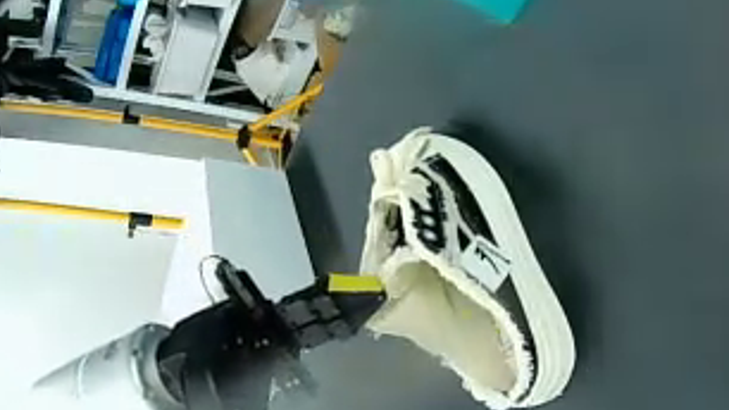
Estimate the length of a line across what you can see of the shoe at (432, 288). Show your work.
Real size ≈ 12.4 cm
Endpoints: (377, 314), (528, 244)
Apparent size = √((528 − 377)² + (314 − 244)²) = 166 px
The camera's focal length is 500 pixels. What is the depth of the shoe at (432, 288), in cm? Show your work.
Depth = focal length × real size ÷ apparent size = 500 × 12.4 ÷ 166 = 37.3 cm
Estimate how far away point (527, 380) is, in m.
0.309
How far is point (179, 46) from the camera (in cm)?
213.5
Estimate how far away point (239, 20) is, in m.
2.440
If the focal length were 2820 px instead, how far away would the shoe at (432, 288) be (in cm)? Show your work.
Depth = focal length × real size ÷ apparent size = 2820 × 12.4 ÷ 166 = 210.7 cm
